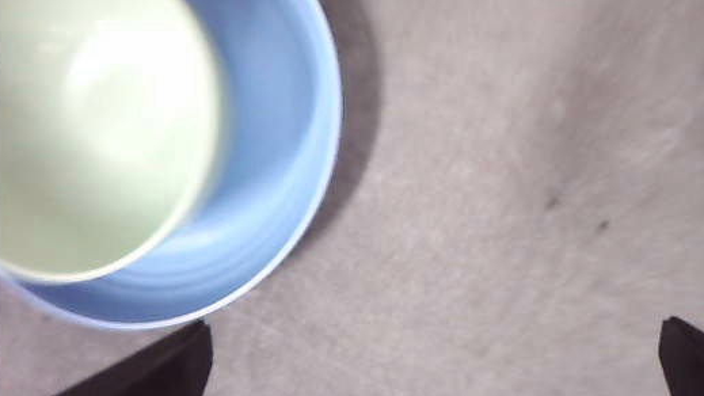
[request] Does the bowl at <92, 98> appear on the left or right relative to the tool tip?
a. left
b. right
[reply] a
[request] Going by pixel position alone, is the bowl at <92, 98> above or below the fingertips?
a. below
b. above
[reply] b
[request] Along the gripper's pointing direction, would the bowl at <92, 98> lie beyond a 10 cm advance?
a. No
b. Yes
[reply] b
